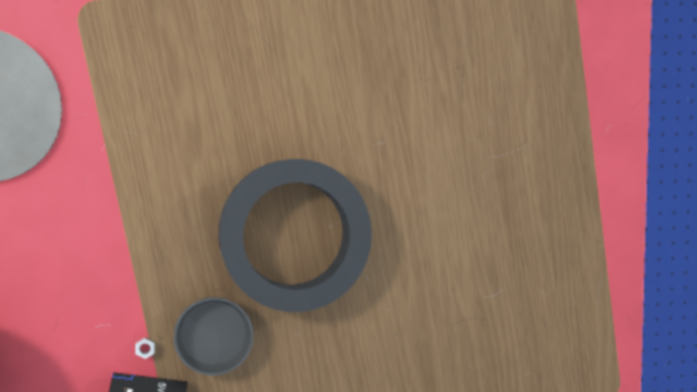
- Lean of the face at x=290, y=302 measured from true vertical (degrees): 90
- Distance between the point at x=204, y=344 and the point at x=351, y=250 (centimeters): 12.7
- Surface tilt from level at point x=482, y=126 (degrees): 0
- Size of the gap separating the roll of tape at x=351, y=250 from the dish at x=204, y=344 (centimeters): 1.1
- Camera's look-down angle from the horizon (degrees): 76
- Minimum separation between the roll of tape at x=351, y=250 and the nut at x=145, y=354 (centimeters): 7.3
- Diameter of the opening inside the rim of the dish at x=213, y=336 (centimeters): 5.3
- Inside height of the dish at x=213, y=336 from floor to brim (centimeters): 1.1
